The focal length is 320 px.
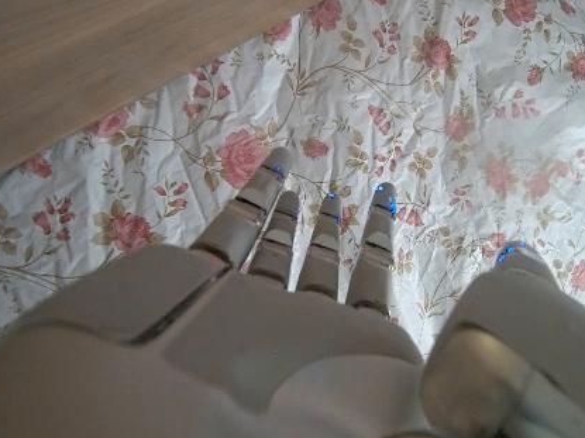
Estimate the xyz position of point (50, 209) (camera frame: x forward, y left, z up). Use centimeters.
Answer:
(51.2, 32.9, 1.3)

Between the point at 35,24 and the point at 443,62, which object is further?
the point at 443,62

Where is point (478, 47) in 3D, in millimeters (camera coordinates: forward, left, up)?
(521, -338, 290)

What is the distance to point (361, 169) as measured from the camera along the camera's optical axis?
0.534 meters

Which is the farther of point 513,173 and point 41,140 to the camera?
point 513,173

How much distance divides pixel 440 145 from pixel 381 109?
5.02 inches

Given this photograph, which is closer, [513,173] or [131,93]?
[131,93]

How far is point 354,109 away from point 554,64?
1.298 ft

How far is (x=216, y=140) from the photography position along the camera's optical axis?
1.707ft

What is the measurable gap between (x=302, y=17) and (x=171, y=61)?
0.222 m

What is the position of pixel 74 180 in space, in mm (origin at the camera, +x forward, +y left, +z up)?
(511, 299, 50)

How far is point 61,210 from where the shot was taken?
51.3 cm

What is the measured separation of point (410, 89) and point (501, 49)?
0.188 meters

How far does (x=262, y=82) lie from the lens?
20.64 inches

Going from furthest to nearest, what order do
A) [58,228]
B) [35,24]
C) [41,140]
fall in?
[58,228] > [41,140] > [35,24]

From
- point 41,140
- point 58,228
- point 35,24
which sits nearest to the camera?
point 35,24

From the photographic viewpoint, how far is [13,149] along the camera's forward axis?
1.489ft

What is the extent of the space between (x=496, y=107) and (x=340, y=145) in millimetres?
300

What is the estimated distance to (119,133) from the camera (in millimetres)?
513

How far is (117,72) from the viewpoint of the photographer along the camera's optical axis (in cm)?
41.7

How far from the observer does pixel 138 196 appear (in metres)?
0.519

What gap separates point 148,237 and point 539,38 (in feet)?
2.451

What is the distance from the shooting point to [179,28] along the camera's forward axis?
0.400m
